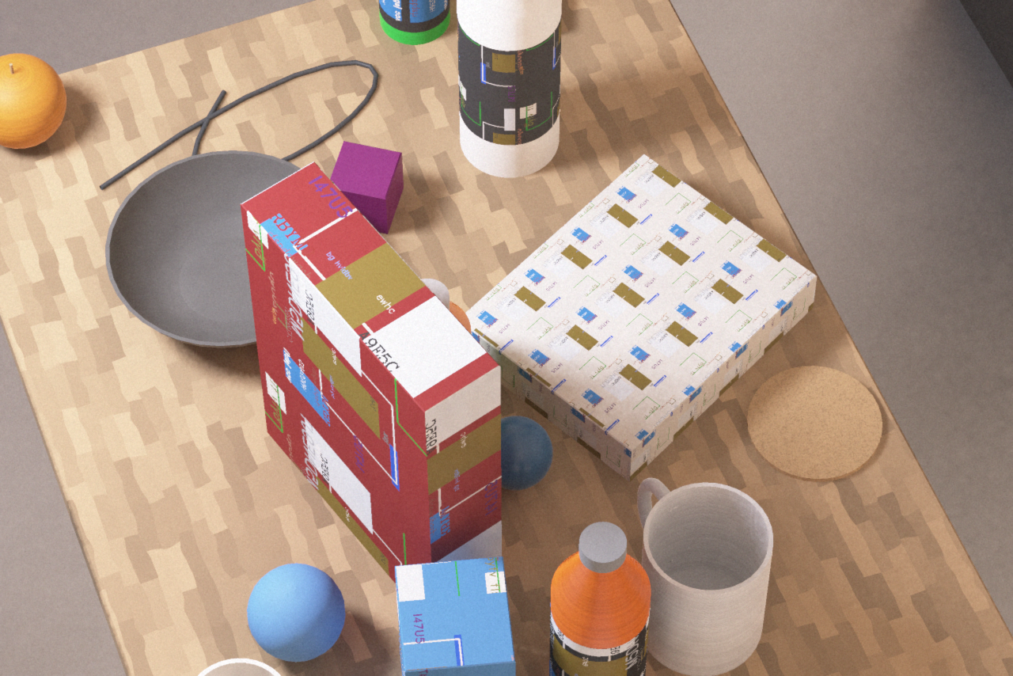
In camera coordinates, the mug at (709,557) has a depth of 2.20 m.
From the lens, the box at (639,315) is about 2.29 m away.
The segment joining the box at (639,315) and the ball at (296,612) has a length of 0.35 m.
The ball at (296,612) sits 2.13 m from the camera.
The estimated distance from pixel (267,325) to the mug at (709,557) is 0.35 m.
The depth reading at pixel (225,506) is 2.25 m.
